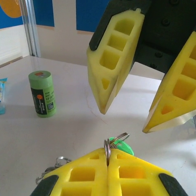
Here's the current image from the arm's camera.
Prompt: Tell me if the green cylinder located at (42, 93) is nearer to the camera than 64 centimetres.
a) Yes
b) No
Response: a)

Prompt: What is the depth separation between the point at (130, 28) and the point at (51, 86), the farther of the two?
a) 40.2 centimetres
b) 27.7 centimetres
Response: b)

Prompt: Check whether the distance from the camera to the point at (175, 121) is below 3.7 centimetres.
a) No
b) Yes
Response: a)

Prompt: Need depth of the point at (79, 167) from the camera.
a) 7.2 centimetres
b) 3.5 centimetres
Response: a)

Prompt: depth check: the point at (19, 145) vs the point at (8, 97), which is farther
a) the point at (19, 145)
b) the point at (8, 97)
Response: b)

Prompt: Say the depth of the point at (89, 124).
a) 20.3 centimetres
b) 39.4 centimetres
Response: b)

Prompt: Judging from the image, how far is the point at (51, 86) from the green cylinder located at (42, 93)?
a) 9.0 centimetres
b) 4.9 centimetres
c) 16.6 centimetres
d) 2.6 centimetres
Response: d)

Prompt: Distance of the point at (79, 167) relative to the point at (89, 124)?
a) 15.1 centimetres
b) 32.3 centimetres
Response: b)

